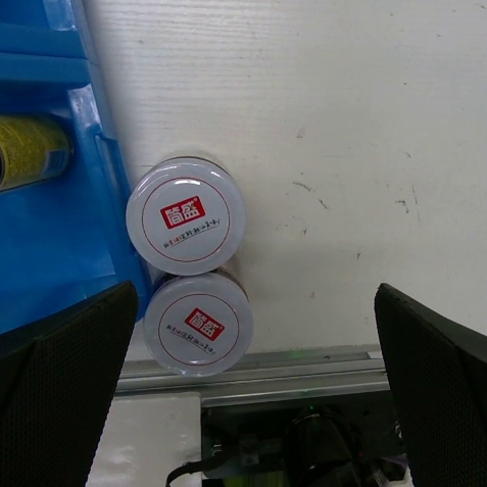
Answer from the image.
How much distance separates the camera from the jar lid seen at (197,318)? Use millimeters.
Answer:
221 mm.
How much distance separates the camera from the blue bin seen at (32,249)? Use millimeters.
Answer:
284 mm.
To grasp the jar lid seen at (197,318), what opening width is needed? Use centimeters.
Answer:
5.9 cm.
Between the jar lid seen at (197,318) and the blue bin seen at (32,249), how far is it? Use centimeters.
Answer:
15.0 cm.
